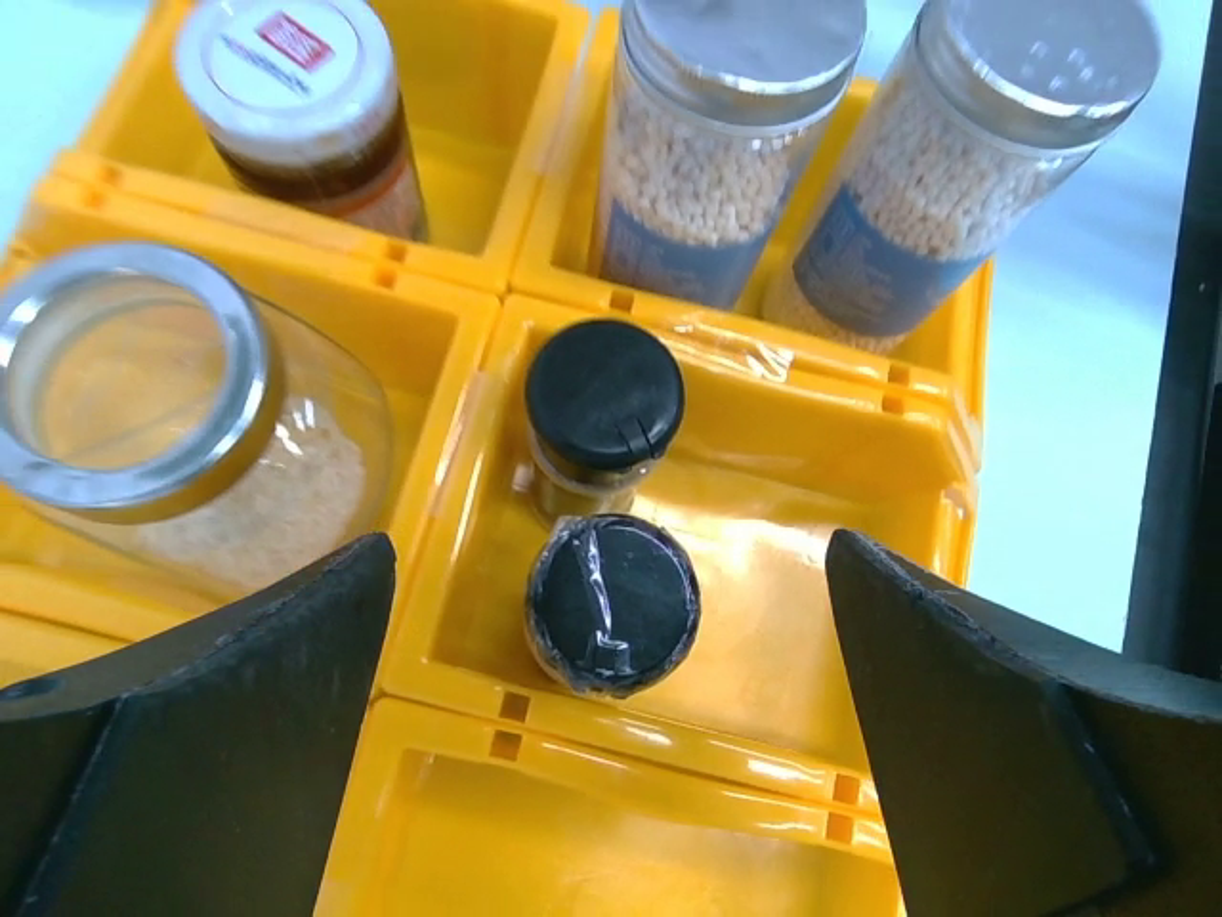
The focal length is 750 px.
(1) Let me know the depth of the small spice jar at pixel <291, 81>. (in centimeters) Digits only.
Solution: 21.7
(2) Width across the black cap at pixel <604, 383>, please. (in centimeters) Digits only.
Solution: 4.0
